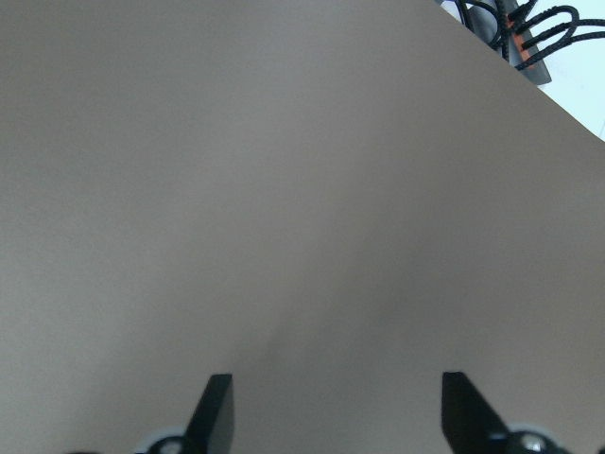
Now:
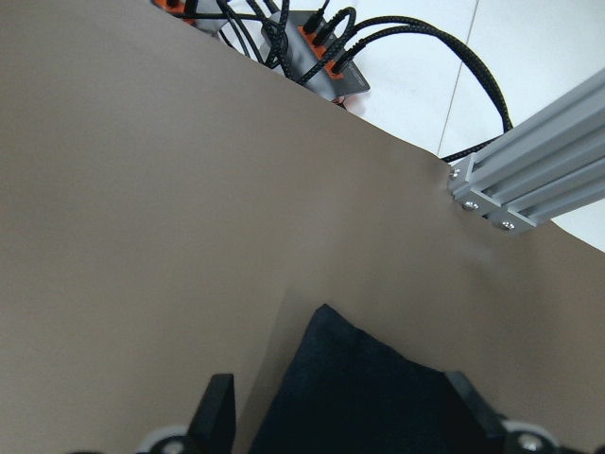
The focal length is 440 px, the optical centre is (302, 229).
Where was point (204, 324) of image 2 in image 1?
[447, 278]
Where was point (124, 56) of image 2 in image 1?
[392, 34]
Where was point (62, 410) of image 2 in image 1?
[355, 330]
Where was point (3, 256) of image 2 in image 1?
[309, 201]
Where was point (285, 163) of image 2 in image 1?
[507, 147]
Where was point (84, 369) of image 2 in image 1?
[368, 300]
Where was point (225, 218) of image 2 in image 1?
[462, 191]
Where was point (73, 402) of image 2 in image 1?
[362, 325]
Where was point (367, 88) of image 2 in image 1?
[549, 80]
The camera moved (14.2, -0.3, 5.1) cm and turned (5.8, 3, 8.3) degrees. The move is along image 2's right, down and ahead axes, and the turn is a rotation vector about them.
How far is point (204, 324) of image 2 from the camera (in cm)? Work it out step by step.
Match in image 1: (447, 278)
Lens distortion: small
With the camera's turn undone = (447, 278) rotated by (-5.8, -3, -8.3) degrees = (432, 303)
Disparity in x = 432 - 204 = 228 px
Pixels from centre = 432 - 302 = 130 px
Depth = (focal length * move right - pixels from centre * move ahead) / disparity = (440 * 14.2 - 130 * 5.1) / 228 = (6248 - 663) / 228 = 5585 / 228 = 24.5 cm
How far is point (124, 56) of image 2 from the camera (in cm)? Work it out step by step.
Match in image 1: (392, 34)
Lens distortion: small
With the camera's turn undone = (392, 34) rotated by (-5.8, -3, -8.3) degrees = (341, 78)
Disparity in x = 341 - 124 = 217 px
Pixels from centre = 341 - 302 = 39 px
Depth = (focal length * move right - pixels from centre * move ahead) / disparity = (440 * 14.2 - 39 * 5.1) / 217 = (6248 - 198.9) / 217 = 6049.1 / 217 = 27.9 cm
